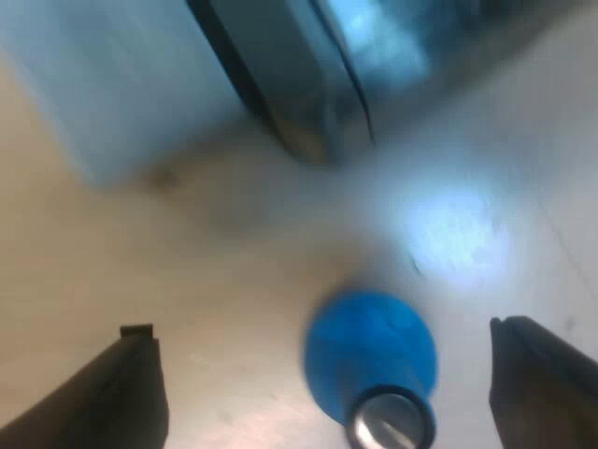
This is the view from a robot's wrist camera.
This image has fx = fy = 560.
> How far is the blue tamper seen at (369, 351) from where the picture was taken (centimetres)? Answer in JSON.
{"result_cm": 18.2}
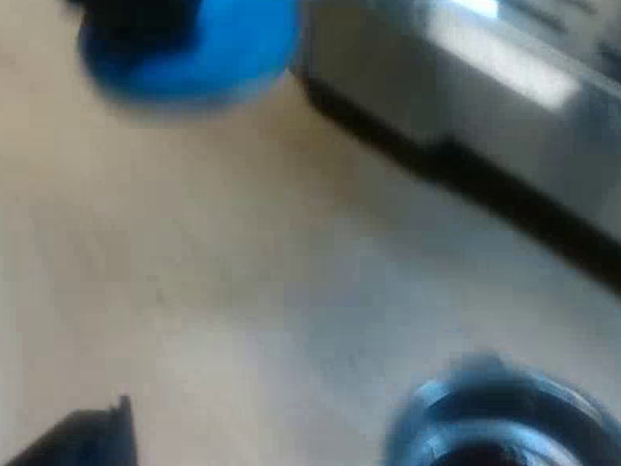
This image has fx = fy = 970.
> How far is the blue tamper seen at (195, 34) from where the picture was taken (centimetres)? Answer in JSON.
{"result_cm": 20.5}
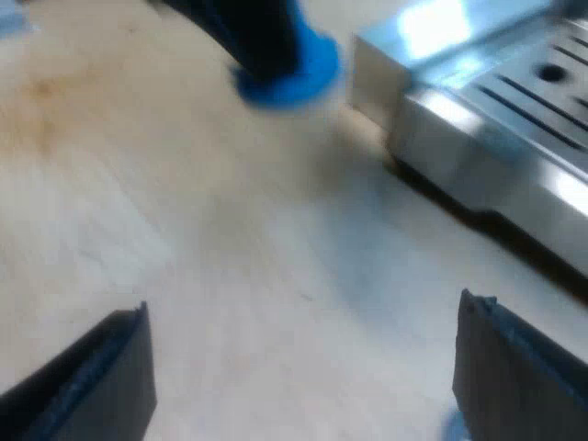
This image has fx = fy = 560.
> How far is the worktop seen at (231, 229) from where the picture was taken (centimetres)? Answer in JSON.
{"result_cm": 30.9}
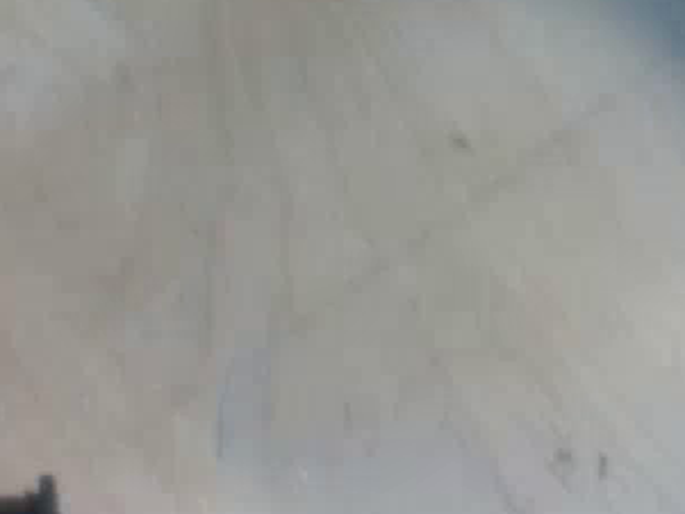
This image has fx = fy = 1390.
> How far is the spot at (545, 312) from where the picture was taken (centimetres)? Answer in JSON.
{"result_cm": 26.7}
